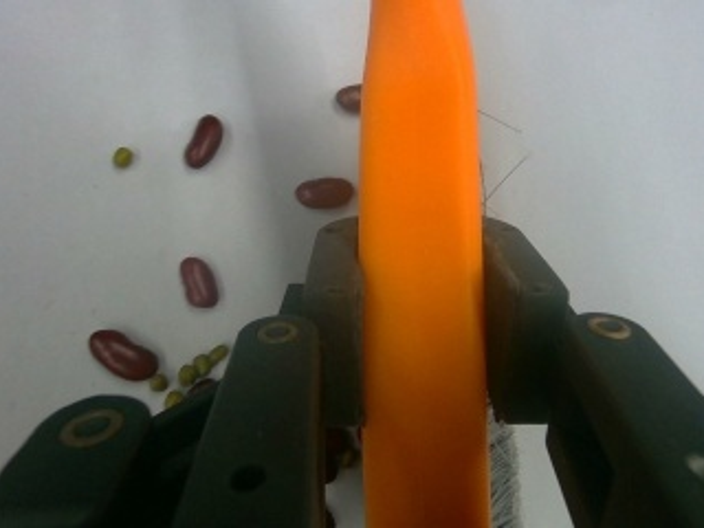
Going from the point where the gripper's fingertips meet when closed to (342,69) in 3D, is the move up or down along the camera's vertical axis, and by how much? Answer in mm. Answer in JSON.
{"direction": "up", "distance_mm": 65}

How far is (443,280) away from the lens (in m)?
0.071

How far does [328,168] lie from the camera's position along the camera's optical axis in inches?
5.47

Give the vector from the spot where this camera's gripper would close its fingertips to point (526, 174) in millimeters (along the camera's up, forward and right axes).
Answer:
(36, 44, 43)

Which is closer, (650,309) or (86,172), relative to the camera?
(86,172)

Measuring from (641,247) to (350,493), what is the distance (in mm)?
128

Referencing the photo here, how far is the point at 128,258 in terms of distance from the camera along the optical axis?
12.3 centimetres

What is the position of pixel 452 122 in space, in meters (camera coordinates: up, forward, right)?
(0.021, 0.071, 0.015)

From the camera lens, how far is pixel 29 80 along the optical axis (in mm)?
123

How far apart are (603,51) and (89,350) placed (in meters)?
0.194

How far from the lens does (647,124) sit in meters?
0.173

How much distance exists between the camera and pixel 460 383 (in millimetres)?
72

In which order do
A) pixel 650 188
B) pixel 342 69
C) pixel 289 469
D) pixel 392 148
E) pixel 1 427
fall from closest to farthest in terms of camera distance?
pixel 289 469, pixel 392 148, pixel 1 427, pixel 342 69, pixel 650 188

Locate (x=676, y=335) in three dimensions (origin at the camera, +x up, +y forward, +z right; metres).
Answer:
(-0.025, 0.162, 0.115)

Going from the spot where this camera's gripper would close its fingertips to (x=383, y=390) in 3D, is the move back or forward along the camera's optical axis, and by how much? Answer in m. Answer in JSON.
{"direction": "back", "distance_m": 0.038}

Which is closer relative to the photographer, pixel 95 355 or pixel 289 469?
pixel 289 469

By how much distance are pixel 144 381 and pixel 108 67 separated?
0.268 ft

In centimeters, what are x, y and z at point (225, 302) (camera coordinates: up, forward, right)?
(-1.0, 12.6, -3.3)

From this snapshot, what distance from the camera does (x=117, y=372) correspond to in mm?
116

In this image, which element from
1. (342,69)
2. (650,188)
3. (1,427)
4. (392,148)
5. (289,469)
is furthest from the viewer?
(650,188)

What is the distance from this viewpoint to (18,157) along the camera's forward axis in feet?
0.393

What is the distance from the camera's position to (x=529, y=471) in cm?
14.0

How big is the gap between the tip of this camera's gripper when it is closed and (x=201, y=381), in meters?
0.058

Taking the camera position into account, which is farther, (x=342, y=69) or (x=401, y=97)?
(x=342, y=69)

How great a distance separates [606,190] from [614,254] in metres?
0.023

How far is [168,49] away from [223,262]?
0.061 metres
